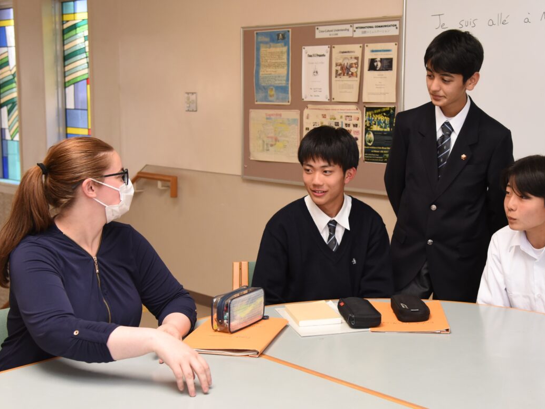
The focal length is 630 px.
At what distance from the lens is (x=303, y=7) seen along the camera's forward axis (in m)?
3.78

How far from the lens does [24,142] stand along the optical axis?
18.8ft

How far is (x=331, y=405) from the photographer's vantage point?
1240 mm

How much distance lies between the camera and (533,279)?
202 cm

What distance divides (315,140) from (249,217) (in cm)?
210

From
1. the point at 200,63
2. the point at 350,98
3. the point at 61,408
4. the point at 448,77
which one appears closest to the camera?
the point at 61,408

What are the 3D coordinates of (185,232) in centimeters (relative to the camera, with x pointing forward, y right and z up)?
(468, -64, -21)

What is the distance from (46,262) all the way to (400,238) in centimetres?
143

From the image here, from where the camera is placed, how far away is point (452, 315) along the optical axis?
180cm

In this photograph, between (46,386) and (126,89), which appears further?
(126,89)

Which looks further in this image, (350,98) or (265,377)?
(350,98)

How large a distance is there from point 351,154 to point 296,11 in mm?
1887

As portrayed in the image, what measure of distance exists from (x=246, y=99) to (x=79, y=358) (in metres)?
2.95

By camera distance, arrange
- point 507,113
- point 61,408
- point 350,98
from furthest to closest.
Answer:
point 350,98 > point 507,113 > point 61,408

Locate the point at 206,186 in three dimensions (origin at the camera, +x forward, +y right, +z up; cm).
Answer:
(447, -47, 13)

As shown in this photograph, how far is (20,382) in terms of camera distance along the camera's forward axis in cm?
134

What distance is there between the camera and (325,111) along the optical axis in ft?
12.3

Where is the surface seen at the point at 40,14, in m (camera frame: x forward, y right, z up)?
(5.51, -2.03, 1.66)

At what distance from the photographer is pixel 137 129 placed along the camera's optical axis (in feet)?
16.1

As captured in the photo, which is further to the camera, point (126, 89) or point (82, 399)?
point (126, 89)

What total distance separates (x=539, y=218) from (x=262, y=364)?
112 cm

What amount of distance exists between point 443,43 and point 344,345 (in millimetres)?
1238

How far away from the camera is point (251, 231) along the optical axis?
4.25 m
